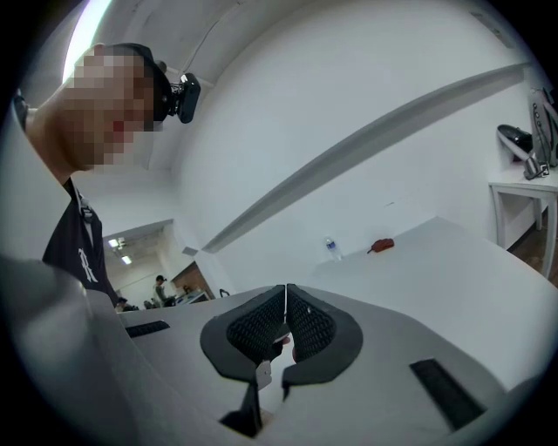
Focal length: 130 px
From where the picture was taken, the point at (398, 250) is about 54.9 cm away.
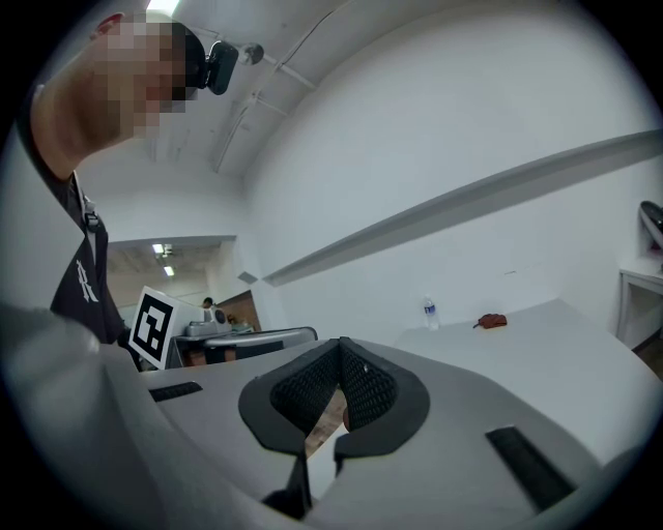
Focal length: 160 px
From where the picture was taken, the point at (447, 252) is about 69.5 cm away.
